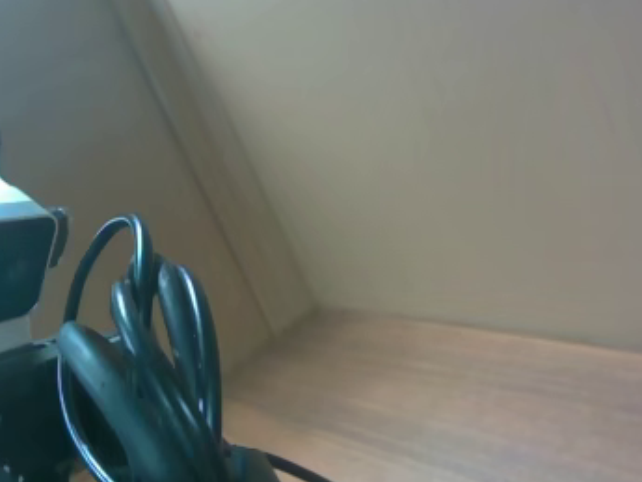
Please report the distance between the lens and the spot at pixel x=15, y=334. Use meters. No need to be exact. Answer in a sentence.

Along the camera's viewing axis, the spot at pixel x=15, y=334 is 0.21 m out.

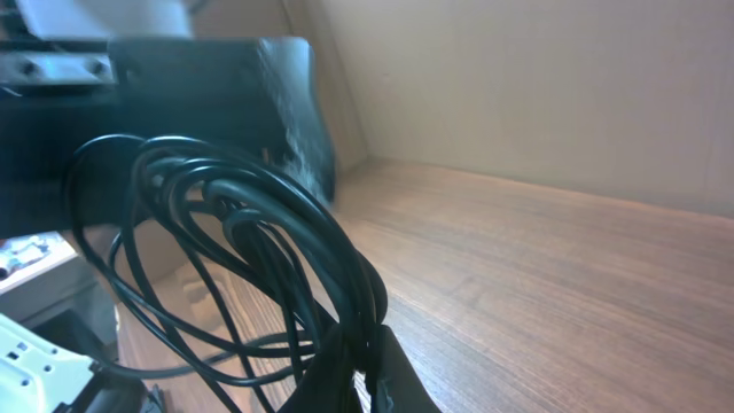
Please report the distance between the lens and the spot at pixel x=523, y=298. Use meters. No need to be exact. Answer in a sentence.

Along the camera's viewing axis, the spot at pixel x=523, y=298 is 0.50 m out.

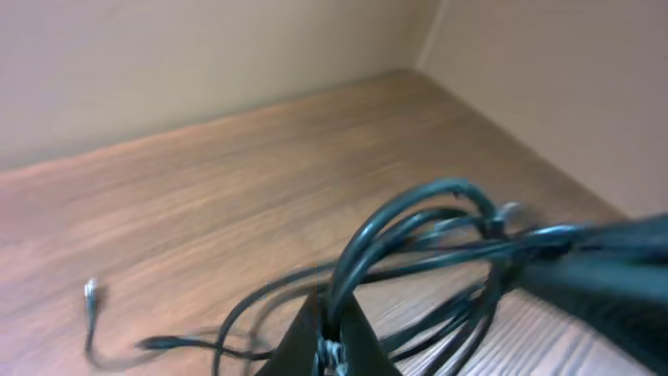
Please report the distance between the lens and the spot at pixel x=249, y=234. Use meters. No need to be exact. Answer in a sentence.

Along the camera's viewing axis, the spot at pixel x=249, y=234 is 0.47 m out.

